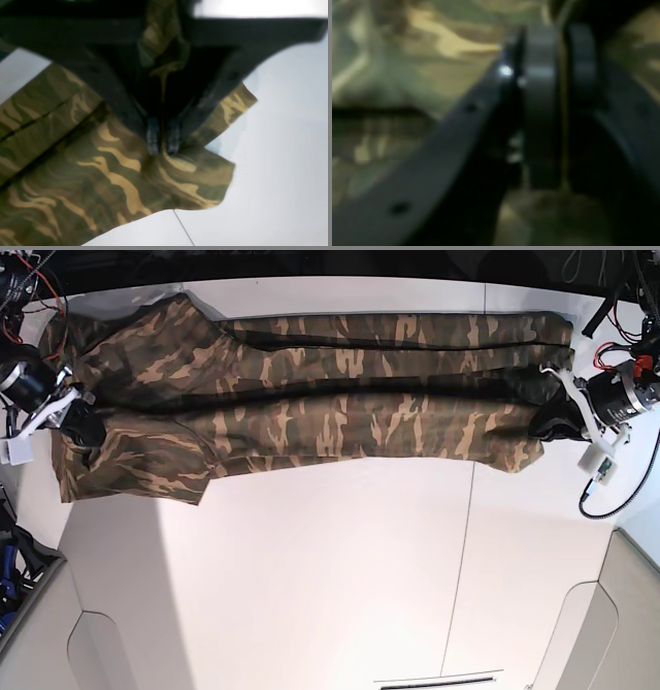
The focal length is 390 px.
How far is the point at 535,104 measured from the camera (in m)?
0.09

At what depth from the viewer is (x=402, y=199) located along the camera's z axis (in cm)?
6.5

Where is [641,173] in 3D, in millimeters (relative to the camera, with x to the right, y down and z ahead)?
(25, 9, 65)

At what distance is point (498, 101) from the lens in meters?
0.09

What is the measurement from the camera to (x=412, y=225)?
0.06 m

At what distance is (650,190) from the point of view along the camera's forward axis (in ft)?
0.20

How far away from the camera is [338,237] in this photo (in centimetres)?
5.9

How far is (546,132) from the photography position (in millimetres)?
92

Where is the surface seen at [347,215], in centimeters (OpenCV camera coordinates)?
(-2.1, 1.3, 6.3)

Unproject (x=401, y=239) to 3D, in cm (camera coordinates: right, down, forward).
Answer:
(-1.2, 1.6, 5.7)

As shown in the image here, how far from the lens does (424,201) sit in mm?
64

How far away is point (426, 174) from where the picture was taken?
2.77 inches
